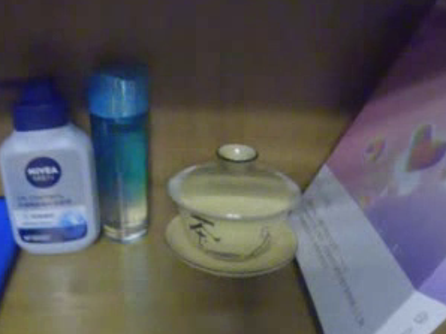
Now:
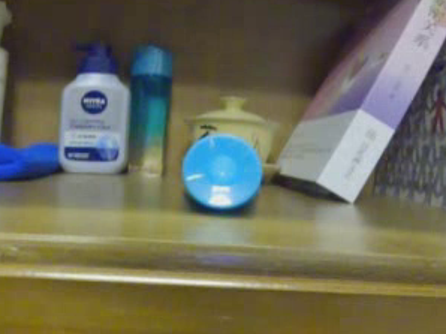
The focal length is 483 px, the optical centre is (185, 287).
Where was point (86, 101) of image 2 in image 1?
[31, 171]
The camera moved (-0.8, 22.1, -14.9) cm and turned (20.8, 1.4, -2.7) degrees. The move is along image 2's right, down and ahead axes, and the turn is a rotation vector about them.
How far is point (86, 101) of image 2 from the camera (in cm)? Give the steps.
Match in image 1: (31, 171)
Lens distortion: too large to triangulate
Depth ≈ 43.6 cm
